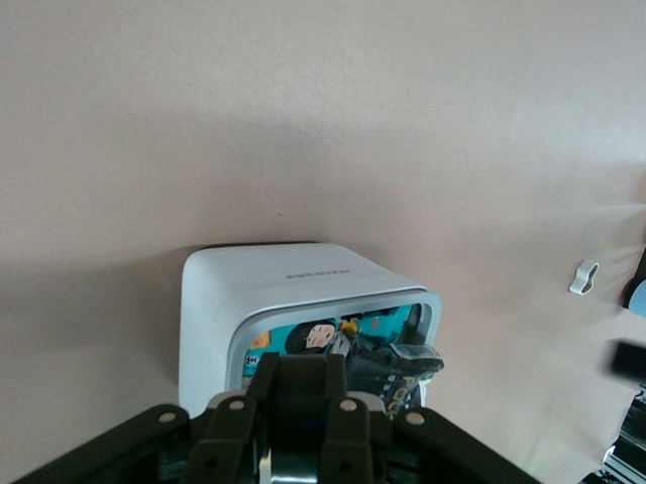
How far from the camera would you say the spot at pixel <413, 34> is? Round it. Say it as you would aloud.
thirty-three centimetres
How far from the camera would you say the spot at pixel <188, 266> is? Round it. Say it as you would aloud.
twenty-seven centimetres
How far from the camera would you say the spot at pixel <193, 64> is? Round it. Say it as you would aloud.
twenty-five centimetres
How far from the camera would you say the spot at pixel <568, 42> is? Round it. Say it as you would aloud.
forty-four centimetres
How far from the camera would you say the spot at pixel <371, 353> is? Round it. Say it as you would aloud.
twenty-three centimetres
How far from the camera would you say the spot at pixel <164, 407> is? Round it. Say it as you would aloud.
eleven centimetres
